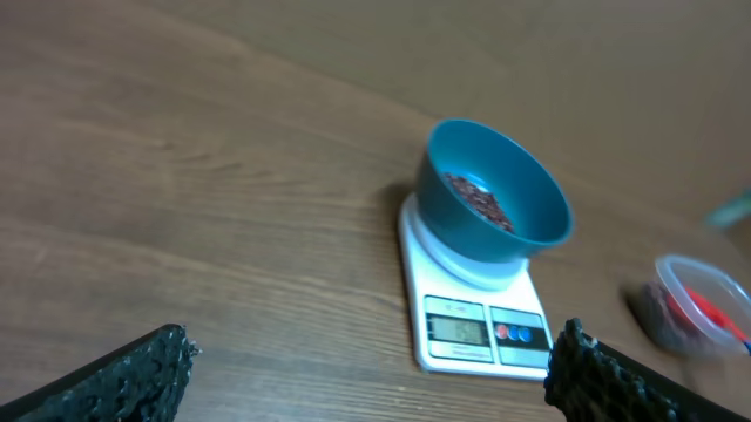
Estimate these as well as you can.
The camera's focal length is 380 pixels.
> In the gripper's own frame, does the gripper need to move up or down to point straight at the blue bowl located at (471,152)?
down
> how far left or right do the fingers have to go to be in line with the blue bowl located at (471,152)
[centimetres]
right by 11.0
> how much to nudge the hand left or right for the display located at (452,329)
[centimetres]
right by 6.7
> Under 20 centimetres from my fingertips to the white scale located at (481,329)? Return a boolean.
false
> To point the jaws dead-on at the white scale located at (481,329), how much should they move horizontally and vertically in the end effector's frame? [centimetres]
right by 9.6, down by 17.9
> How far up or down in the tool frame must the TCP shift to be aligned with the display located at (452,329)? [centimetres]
down by 16.9
